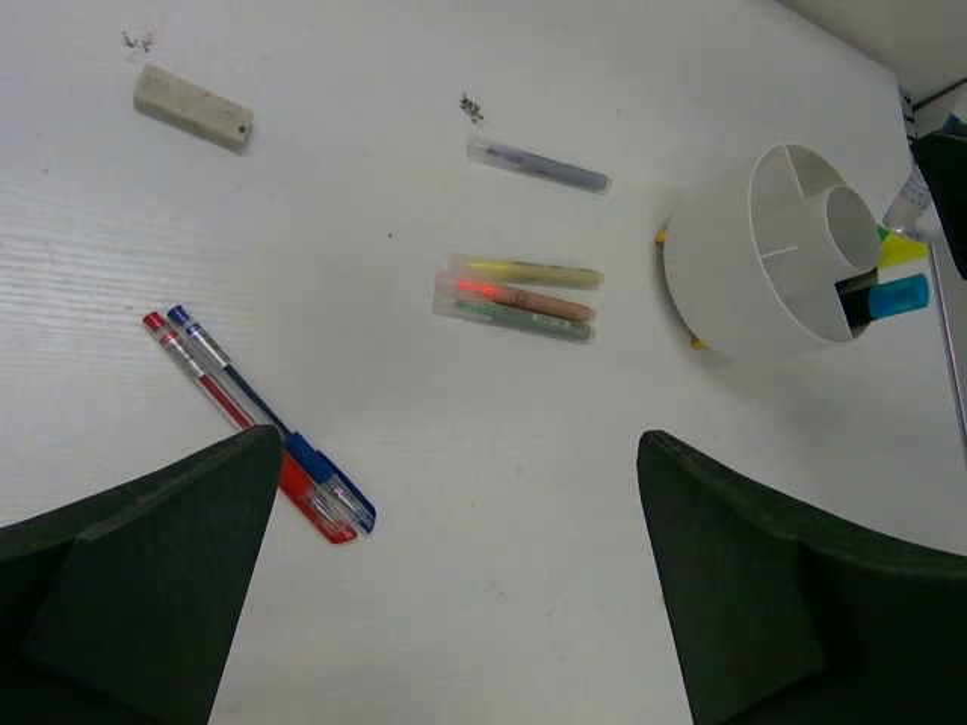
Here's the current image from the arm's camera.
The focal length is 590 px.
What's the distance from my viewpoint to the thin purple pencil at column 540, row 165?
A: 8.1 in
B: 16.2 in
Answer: B: 16.2 in
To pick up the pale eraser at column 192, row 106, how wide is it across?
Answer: 1.0 in
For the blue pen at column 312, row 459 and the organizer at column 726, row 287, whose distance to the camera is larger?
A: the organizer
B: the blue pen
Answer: A: the organizer
